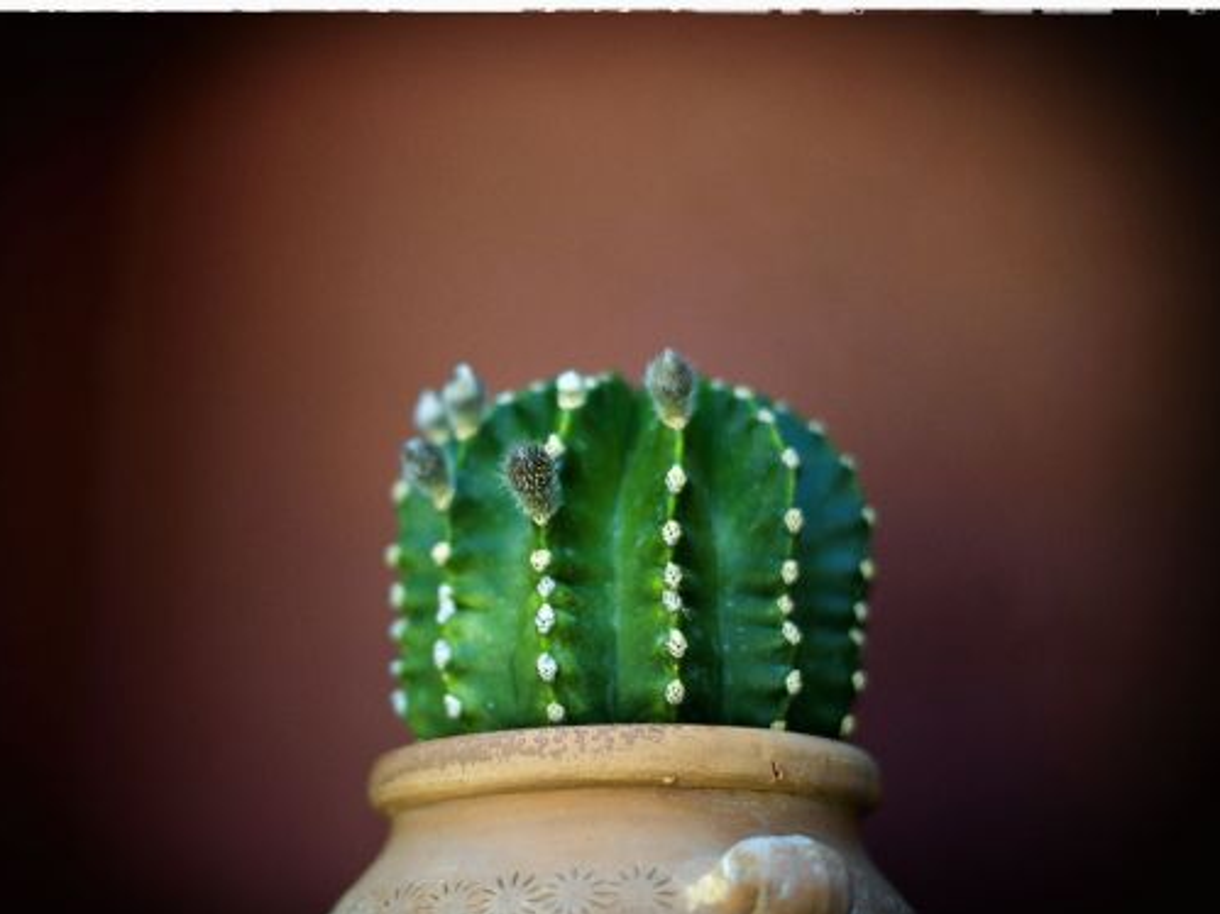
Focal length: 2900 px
The straight-line distance between the cactus near column 624, row 558 and the terracotta pot near column 624, row 854 is 7.9 cm.
The distance between the lens and the terracotta pot near column 624, row 854 is 70.3 cm.
Relative to the camera, the cactus near column 624, row 558 sits at a depth of 73.8 cm.
Along the camera's viewing axis, pixel column 245, row 683 is 96.5 cm out.
In this image, the depth of the clay pot rim near column 627, row 763 is roughly 71.2 cm.
Pixel column 1081, row 553 is at a depth of 96.4 cm.
Seen from the camera, pixel column 187, row 485 lies at a depth of 98.0 cm.
In camera coordinates, pixel column 1101, row 685 has a depth of 95.1 cm.
